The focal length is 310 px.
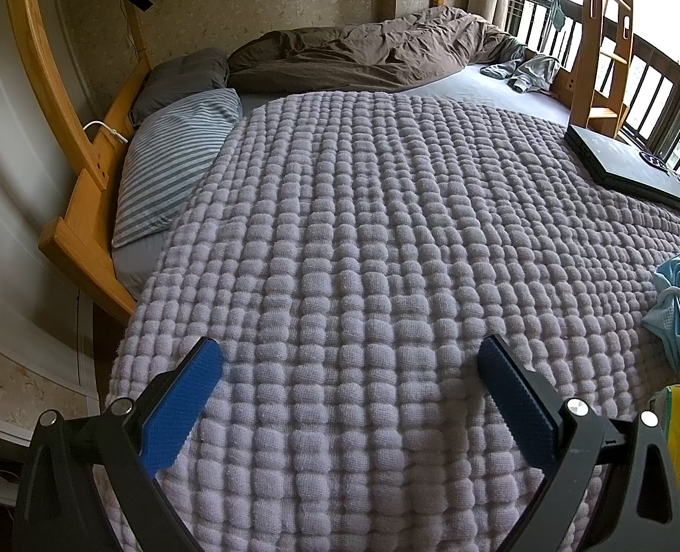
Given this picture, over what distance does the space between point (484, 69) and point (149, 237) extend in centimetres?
172.3

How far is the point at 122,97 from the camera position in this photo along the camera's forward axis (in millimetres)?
881

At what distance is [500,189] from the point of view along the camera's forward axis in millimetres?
158

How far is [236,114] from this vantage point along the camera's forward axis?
0.886 metres

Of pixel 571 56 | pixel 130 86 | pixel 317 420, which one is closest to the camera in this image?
pixel 317 420

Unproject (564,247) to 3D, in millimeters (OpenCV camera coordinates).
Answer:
(122, -14, 136)

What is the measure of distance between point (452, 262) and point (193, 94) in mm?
1273

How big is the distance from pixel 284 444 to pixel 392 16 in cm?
246.6

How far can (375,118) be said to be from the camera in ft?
0.656

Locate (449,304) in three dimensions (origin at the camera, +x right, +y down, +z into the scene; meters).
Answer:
(0.045, 0.012, 0.122)

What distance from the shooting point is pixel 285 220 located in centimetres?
14.9

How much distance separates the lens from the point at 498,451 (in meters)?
0.090

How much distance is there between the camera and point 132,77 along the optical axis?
3.382 ft

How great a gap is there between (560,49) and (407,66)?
152.8cm

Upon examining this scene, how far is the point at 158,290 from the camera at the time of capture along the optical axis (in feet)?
0.419

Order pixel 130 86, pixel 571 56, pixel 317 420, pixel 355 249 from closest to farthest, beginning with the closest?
pixel 317 420, pixel 355 249, pixel 130 86, pixel 571 56

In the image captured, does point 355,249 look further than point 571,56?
No

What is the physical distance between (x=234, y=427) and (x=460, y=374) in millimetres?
86

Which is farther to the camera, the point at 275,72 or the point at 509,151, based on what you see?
the point at 275,72

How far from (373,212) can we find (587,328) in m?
0.122

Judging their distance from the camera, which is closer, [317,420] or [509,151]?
[317,420]

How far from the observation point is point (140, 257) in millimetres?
664

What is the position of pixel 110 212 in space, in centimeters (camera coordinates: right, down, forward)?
(-63.4, -16.7, 67.1)
